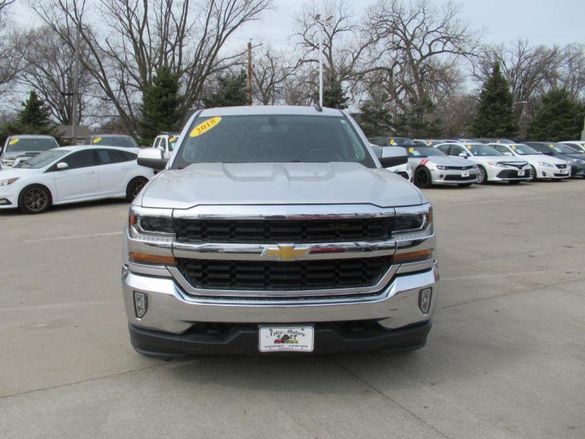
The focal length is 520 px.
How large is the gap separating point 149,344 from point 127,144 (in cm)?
1813

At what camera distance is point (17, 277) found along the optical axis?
600 cm

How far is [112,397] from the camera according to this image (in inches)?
128

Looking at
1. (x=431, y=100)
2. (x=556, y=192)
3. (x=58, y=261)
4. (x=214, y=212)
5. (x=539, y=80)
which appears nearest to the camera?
(x=214, y=212)

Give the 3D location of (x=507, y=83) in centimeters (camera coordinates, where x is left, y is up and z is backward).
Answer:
(-1820, 1151, -4460)

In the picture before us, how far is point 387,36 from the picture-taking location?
49.0 metres

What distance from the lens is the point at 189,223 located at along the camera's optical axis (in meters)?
3.03

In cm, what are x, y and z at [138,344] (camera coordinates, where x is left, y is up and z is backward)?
(96, -77, -323)

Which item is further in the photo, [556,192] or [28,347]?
[556,192]

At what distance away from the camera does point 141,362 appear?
3.75m

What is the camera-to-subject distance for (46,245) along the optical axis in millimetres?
7858

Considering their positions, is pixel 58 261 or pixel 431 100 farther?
pixel 431 100

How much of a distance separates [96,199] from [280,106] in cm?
855

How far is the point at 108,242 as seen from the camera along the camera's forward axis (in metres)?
8.07

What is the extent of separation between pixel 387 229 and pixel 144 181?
11.2 metres

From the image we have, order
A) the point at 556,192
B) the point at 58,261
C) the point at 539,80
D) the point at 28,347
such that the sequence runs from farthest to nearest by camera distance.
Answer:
1. the point at 539,80
2. the point at 556,192
3. the point at 58,261
4. the point at 28,347

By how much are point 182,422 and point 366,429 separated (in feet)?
3.40

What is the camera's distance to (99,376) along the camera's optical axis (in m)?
3.53

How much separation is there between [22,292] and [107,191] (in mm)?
7510

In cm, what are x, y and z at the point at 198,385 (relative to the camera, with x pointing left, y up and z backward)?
(61, -108, -342)

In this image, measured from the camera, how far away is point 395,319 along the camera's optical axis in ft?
10.4

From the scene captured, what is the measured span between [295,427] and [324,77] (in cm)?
4862

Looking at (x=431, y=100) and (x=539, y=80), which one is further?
(x=539, y=80)
